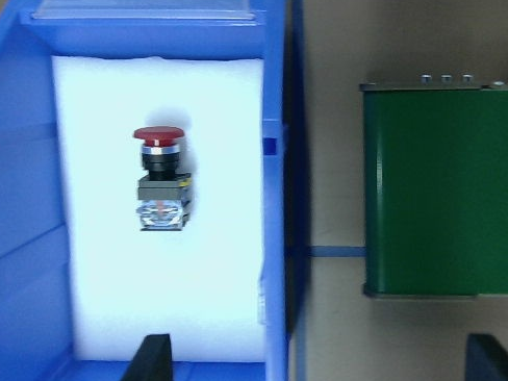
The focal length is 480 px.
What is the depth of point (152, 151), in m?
0.375
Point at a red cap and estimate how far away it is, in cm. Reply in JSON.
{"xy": [161, 134], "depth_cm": 37.3}
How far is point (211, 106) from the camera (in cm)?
37.8
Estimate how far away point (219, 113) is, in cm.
37.8
